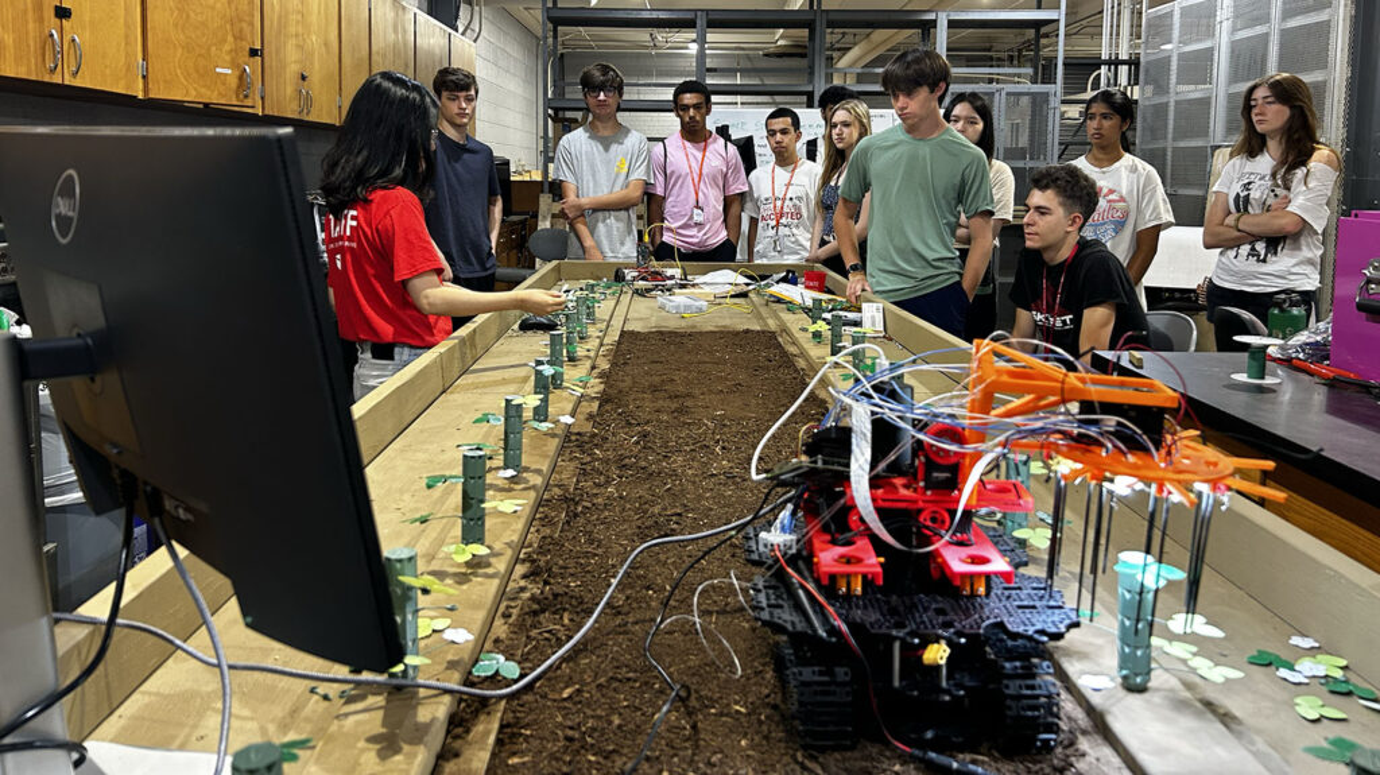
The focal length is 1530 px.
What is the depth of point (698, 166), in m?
7.007
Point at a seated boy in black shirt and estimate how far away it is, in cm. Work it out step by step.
Location: (1072, 274)
Edge pixels: (1043, 167), (1090, 361)
Size in pixels = √((1090 − 1043)² + (361 − 167)²) = 200 px
Real size ≈ 61.9 cm
Depth = focal length × real size ÷ size in pixels = 1530 × 61.9 ÷ 200 = 473.5 cm
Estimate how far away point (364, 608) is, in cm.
209.3
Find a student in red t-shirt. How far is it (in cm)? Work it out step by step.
Location: (394, 235)
Edge pixels: (371, 77), (410, 361)
Size in pixels = √((410 − 371)² + (361 − 77)²) = 287 px
Real size ≈ 76.7 cm
Depth = focal length × real size ÷ size in pixels = 1530 × 76.7 ÷ 287 = 408.9 cm
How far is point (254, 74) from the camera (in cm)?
671.2
